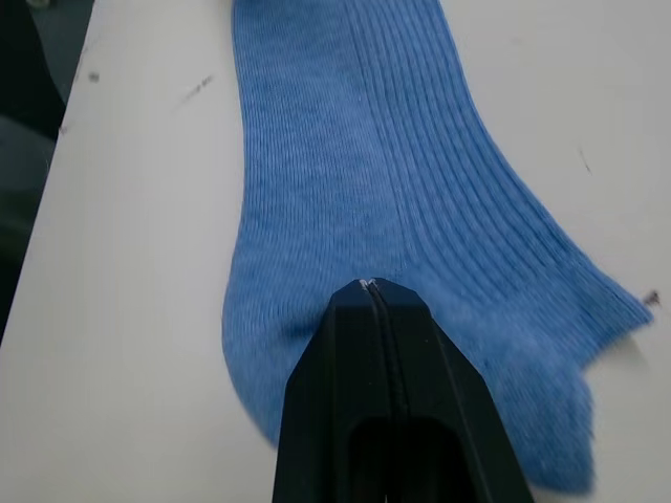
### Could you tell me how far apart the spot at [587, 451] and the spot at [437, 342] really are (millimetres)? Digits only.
38

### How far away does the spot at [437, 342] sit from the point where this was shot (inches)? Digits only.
2.7

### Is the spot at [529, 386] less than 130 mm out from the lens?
Yes

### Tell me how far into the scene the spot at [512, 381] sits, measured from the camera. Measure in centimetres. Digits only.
8.2

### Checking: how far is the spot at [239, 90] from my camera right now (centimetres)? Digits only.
14.2

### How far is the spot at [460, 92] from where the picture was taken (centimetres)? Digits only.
13.7

